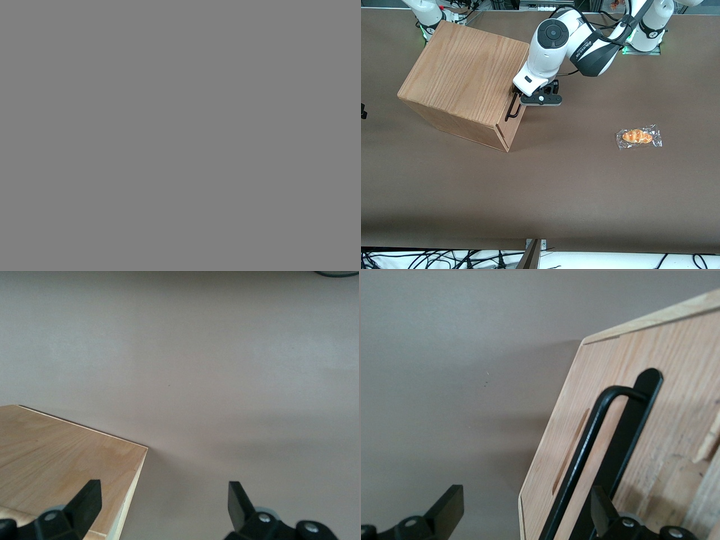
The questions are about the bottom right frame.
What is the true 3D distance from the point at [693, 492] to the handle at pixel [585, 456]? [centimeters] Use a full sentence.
The estimated distance from the handle at pixel [585, 456] to the point at [693, 492] is 6.3 cm.
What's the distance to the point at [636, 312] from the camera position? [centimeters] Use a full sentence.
The camera is separated from the point at [636, 312] by 40.9 cm.
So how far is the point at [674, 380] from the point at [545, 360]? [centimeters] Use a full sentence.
The point at [545, 360] lies at a distance from the point at [674, 380] of about 27.7 cm.
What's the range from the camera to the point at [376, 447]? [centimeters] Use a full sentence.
The point at [376, 447] has a depth from the camera of 37.5 cm.
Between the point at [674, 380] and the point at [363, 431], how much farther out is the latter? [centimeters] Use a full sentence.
How much farther the point at [363, 431] is than the point at [674, 380] from the camera: 22.4 cm.
